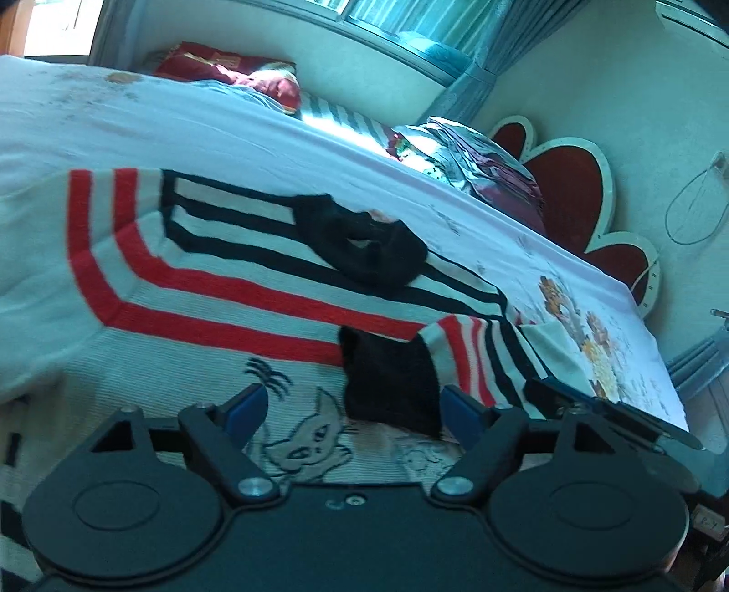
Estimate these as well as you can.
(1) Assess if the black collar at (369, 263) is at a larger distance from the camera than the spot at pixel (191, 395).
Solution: Yep.
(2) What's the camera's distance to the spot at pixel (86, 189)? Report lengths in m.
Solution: 0.183 m.
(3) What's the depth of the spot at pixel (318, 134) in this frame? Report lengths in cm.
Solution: 45.3 cm.
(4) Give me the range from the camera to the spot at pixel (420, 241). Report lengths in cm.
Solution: 37.5 cm.
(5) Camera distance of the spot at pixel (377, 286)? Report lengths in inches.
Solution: 11.9 in.
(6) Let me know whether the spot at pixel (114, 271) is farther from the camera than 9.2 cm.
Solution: Yep.
